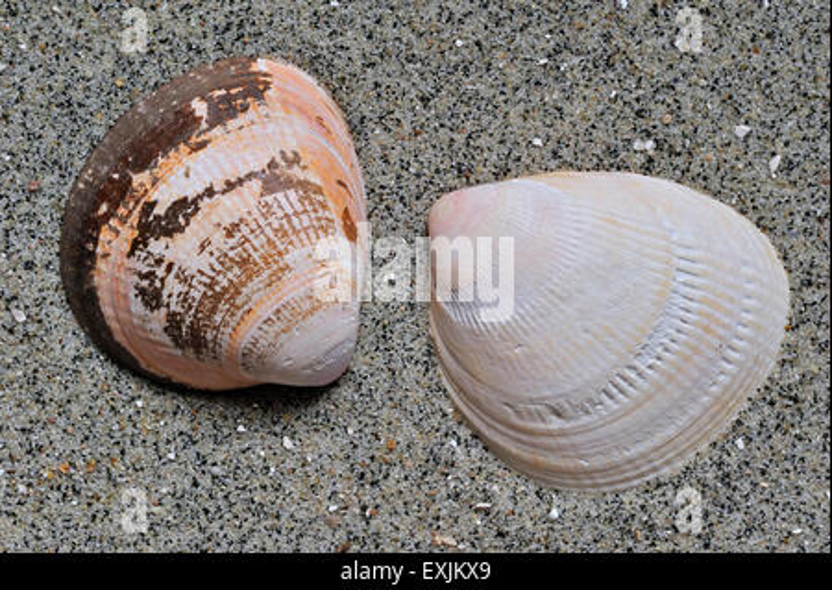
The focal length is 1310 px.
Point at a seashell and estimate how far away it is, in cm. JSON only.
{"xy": [607, 324], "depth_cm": 18.3}
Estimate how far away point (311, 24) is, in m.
0.191
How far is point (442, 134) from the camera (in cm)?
19.2
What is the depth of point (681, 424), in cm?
19.0
